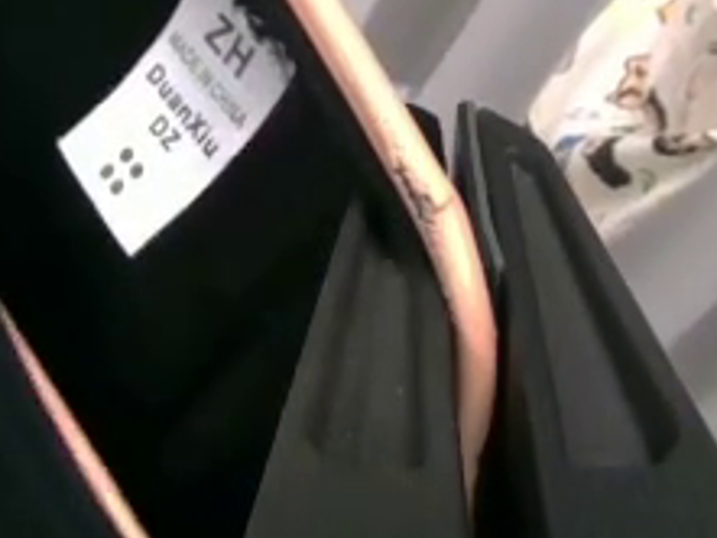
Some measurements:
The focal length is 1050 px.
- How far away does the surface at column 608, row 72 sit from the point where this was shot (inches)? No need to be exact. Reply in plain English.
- It's 28 in away.
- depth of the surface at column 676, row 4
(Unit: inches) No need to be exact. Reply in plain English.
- Roughly 26 in from the viewpoint.
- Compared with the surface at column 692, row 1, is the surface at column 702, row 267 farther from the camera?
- Yes
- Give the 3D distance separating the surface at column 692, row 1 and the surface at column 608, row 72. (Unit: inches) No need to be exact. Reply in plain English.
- approx 3 in
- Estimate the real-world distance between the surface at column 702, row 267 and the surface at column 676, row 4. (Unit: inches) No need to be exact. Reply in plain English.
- Straight line: 24 in.
